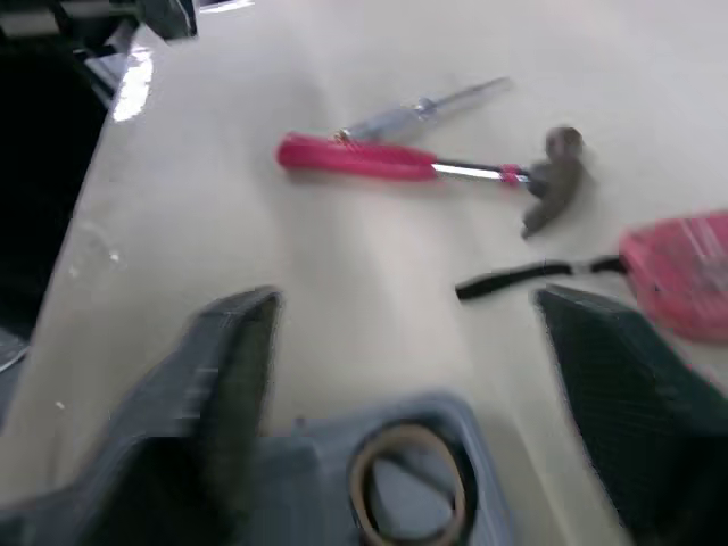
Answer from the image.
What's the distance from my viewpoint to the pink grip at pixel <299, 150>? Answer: approximately 0.271 metres
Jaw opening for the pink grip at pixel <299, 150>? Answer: approximately 0.019 metres
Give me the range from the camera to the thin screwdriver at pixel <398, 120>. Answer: approximately 0.303 metres
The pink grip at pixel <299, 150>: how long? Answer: approximately 0.094 metres
